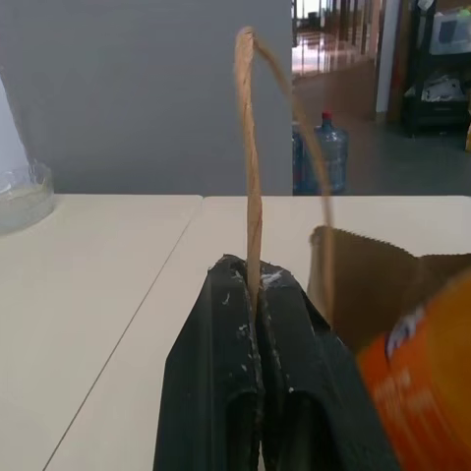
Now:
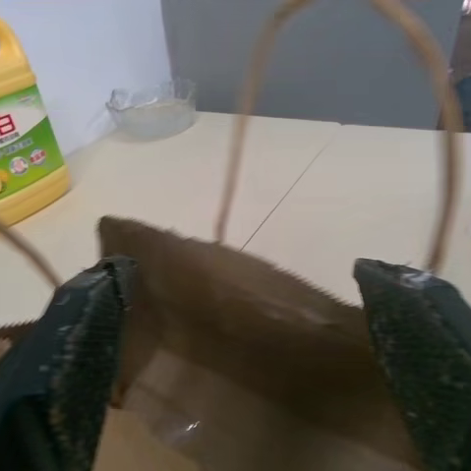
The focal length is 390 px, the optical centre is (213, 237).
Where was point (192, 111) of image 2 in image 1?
[50, 196]
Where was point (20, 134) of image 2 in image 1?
out of view
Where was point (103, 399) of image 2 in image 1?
on the gripper
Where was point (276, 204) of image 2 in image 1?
[144, 294]
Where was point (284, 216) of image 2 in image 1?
[153, 308]
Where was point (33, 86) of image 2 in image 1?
out of view
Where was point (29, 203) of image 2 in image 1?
out of view
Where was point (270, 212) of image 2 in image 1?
[138, 306]
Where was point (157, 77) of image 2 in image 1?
[10, 161]
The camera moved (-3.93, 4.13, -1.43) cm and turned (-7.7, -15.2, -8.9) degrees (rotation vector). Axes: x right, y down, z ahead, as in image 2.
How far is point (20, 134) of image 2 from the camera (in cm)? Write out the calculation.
In image 1: out of view, so can't triangulate
Depth by eye ≈ 46.0 cm
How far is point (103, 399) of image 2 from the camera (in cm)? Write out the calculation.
In image 1: it moves with the camera, so can't triangulate
Depth by eye ≈ 7.6 cm
